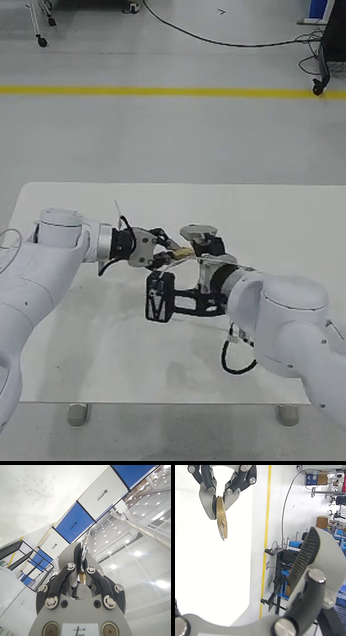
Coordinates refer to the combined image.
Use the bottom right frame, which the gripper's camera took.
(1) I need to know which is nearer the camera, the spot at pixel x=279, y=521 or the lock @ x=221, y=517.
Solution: lock @ x=221, y=517
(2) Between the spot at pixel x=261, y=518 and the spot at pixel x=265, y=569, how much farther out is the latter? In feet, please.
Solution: 1.8
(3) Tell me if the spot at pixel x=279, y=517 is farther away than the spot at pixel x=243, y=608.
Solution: Yes.
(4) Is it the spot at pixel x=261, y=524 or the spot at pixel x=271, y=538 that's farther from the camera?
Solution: spot at pixel x=271, y=538
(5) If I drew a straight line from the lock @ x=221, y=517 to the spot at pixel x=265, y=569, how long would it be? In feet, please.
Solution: 8.7
